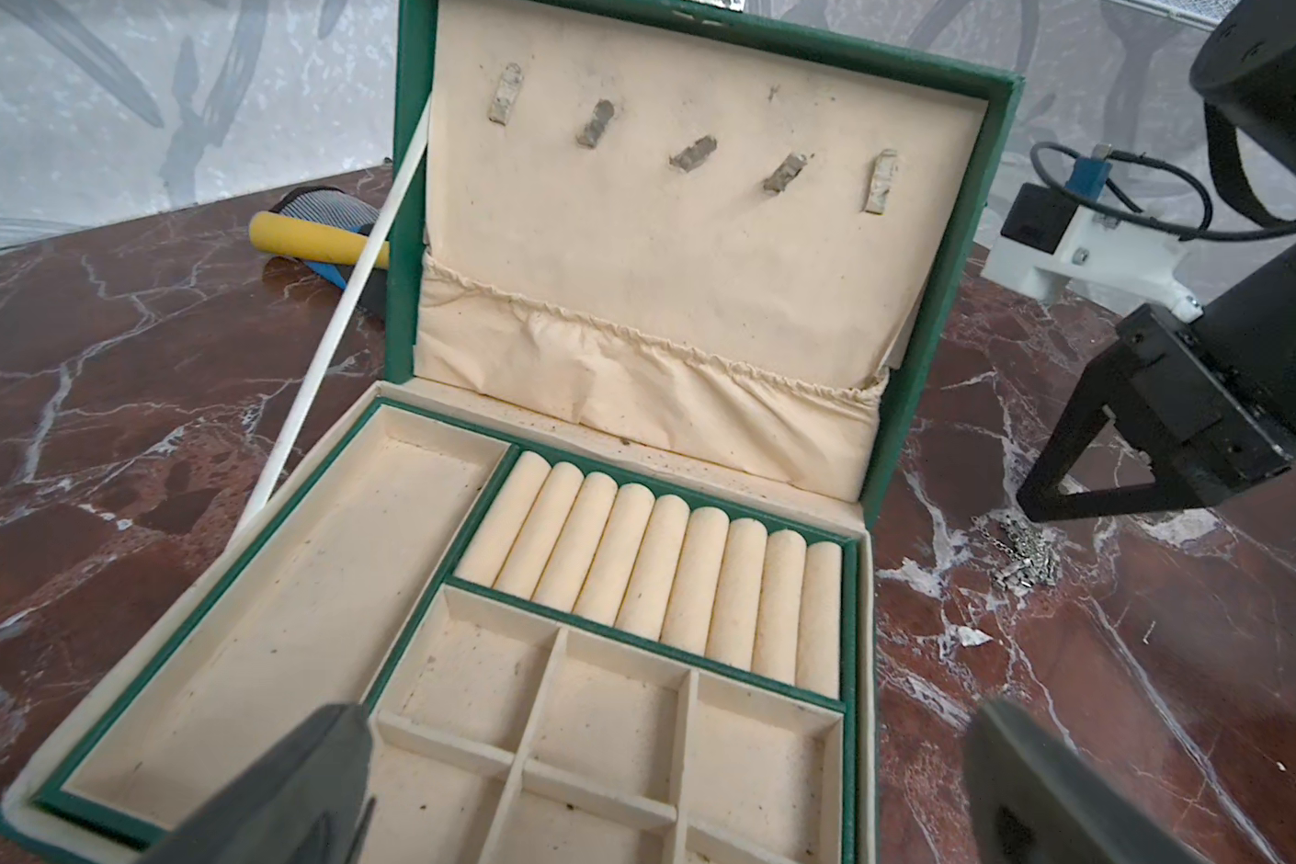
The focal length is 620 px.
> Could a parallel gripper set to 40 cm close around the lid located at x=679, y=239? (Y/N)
Y
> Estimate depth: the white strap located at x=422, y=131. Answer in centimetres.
It's 26.2 cm away.
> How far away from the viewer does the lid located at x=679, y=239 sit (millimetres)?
I'd estimate 263 mm.
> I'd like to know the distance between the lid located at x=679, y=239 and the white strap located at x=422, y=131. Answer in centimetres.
About 11.7 cm apart.
